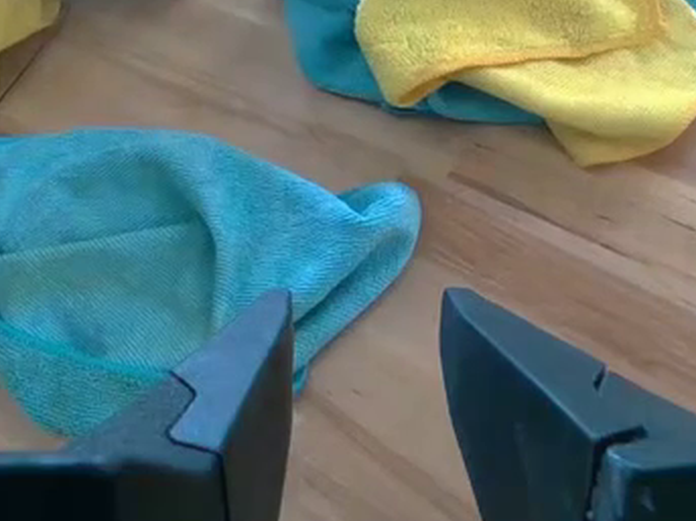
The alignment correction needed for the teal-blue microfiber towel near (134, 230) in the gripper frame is 9.9 cm to the left and 7.1 cm down.
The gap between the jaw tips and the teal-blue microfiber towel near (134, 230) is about 23.8 cm.
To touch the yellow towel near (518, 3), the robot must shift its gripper 8.6 cm to the right, 3.5 cm up and 22.8 cm forward.
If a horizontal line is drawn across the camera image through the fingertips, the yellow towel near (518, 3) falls above it.
